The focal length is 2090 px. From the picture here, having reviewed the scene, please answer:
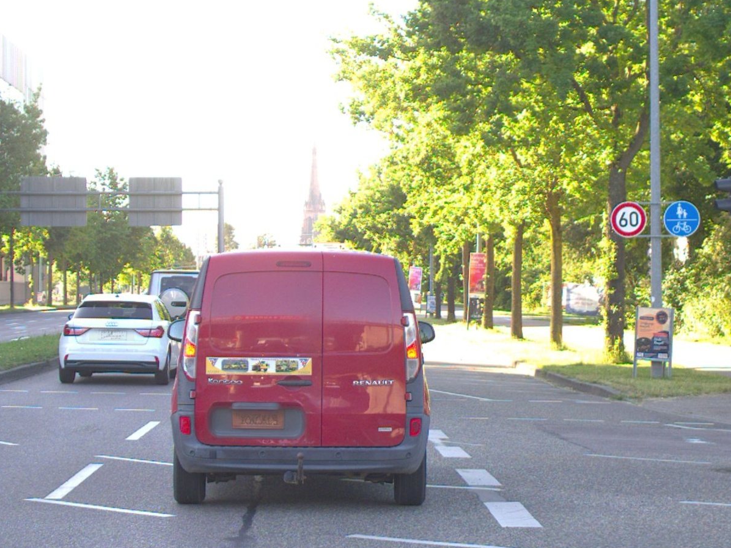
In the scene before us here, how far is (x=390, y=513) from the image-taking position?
14.0 metres

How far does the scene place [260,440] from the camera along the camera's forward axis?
13419mm

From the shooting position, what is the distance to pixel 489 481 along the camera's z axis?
16.4m

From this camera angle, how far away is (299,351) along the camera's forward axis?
13.4 meters

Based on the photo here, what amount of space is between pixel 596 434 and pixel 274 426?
33.4 ft

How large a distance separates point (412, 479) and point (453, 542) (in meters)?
1.53

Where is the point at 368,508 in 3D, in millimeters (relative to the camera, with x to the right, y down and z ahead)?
(22, 1590, 14270)

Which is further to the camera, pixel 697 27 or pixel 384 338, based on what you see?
pixel 697 27

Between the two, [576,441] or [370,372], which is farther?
[576,441]

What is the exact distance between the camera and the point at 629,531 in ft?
42.6

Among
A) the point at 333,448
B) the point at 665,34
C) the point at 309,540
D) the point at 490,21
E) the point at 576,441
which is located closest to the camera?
the point at 309,540

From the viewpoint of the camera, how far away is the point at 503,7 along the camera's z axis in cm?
3915

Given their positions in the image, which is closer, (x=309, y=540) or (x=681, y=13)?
(x=309, y=540)

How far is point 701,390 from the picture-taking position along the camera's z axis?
30.9 m

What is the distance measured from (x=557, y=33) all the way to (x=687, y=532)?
25070mm

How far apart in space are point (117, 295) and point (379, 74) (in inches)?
1068

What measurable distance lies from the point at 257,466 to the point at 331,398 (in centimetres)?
64

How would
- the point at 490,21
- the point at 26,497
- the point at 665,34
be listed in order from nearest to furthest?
the point at 26,497
the point at 490,21
the point at 665,34

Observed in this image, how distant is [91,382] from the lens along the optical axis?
3133 centimetres

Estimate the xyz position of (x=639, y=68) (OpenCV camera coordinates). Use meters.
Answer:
(5.28, -3.94, 40.53)

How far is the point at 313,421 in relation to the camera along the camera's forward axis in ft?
43.4

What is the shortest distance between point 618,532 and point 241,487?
8.86 feet

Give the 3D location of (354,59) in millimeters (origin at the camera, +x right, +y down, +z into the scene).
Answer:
(-255, -4983, 48997)
